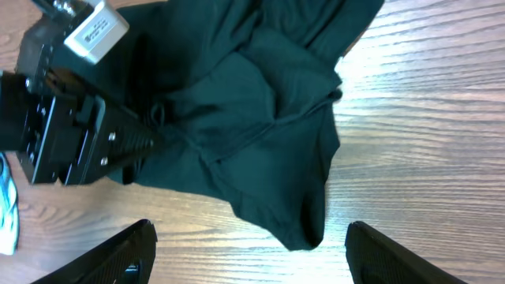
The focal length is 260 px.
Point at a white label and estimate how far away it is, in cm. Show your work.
Position in the image: (99, 27)
Edges: (85, 41), (106, 20)
Span in the image = √((106 − 85)² + (41 − 20)²) = 30 px
Real span ≈ 2.0 cm
Depth = focal length × real span / span in the image = 260 × 2.0 / 30 = 17.3 cm
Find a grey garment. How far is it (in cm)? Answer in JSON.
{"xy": [13, 217], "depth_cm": 45.8}
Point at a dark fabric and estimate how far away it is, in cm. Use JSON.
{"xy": [219, 64], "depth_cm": 26.0}
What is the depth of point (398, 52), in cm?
24.2
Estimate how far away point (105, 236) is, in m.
0.396
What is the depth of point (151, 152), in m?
0.243
